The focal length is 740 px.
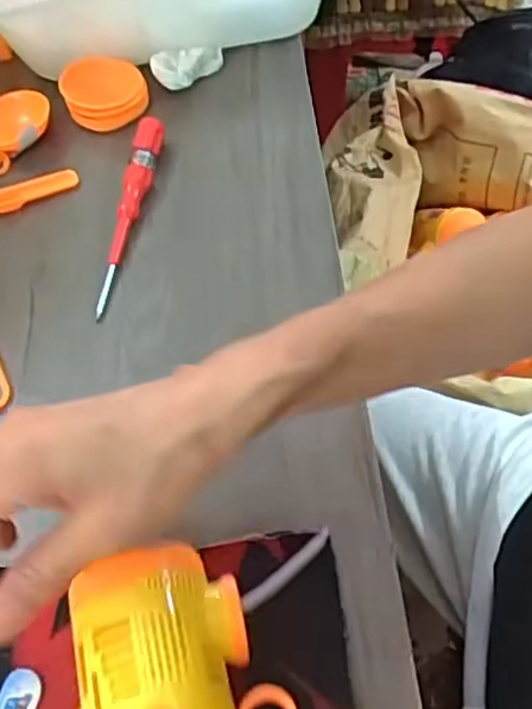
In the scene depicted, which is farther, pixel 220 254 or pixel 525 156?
pixel 525 156

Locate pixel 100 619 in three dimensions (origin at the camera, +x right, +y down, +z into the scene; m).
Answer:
(-0.066, 0.105, 0.299)

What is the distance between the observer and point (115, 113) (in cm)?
51.7

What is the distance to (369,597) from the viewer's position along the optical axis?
350mm

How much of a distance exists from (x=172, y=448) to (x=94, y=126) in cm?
33.8

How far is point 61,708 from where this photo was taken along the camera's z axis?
33.4 centimetres

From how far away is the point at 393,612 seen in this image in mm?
348

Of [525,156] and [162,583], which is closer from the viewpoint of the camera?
[162,583]

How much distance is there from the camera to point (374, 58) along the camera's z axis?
60.48 inches

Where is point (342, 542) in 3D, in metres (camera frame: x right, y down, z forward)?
(0.037, 0.091, 0.359)

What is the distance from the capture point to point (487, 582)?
0.437 meters

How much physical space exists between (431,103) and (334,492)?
536mm

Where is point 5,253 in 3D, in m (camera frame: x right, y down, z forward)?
(-0.166, -0.065, 0.475)

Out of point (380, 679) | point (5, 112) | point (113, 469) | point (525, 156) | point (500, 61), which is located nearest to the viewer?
point (113, 469)

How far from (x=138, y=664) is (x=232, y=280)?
24.6 centimetres

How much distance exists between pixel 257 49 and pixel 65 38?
5.50 inches

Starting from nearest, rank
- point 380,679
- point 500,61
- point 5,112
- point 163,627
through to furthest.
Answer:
point 163,627 < point 380,679 < point 5,112 < point 500,61

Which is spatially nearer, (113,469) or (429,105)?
(113,469)

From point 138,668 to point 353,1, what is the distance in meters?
0.965

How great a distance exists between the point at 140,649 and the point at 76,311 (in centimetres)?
22.2

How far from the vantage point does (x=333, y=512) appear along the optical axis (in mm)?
369

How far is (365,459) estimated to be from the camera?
38.0cm

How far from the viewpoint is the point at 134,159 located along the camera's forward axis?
48.9cm
